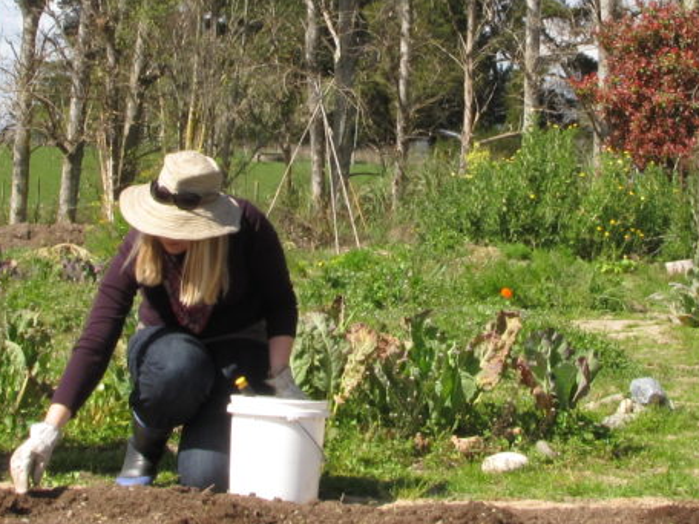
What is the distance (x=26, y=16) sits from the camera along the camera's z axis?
18.8m

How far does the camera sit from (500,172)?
38.1ft

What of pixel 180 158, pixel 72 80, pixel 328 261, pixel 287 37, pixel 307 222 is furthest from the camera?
pixel 287 37

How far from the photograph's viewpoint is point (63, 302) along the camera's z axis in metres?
8.34

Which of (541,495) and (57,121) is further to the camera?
(57,121)

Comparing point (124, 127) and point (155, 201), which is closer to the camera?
point (155, 201)

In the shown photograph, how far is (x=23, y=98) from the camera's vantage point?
1782 cm

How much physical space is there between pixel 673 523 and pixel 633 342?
3.90 m

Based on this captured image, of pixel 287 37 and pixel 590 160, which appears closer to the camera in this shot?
pixel 590 160

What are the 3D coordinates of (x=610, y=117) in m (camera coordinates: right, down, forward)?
(2.99, -1.66, 15.62)

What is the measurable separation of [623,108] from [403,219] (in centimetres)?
383

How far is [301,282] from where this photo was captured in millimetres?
9571

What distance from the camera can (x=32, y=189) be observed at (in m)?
33.9

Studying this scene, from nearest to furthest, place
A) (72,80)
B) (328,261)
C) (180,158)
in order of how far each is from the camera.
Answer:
1. (180,158)
2. (328,261)
3. (72,80)

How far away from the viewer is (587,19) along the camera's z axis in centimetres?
2764

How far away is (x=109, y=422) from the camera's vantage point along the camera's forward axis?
522cm

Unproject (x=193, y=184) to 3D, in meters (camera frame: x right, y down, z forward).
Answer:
(-0.46, -0.23, 4.03)

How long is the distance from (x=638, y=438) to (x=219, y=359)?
1.90m

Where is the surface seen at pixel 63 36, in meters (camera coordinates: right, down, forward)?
(-3.88, -3.06, 18.39)

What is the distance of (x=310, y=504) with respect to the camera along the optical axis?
4.05 m

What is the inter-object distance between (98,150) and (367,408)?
31.7ft

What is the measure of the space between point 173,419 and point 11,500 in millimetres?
599

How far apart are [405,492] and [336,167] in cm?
783
